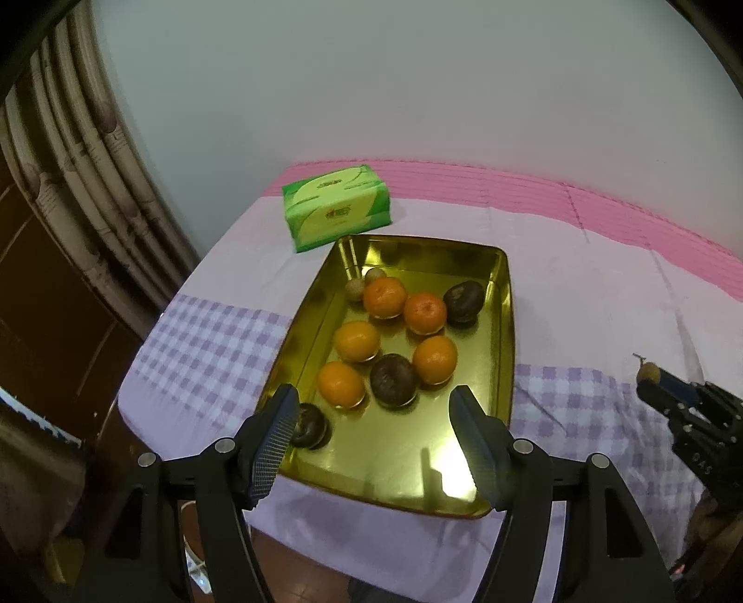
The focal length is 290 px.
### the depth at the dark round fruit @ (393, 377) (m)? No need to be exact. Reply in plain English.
In camera coordinates, the dark round fruit @ (393, 377) has a depth of 0.22 m.

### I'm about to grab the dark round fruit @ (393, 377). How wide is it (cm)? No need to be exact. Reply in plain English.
The real-world width of the dark round fruit @ (393, 377) is close to 4 cm.

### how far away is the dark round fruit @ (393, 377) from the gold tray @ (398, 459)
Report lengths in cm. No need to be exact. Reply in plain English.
The gold tray @ (398, 459) and the dark round fruit @ (393, 377) are 7 cm apart.

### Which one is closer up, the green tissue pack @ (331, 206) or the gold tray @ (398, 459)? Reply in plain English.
Of the green tissue pack @ (331, 206) and the gold tray @ (398, 459), the camera is closer to the gold tray.

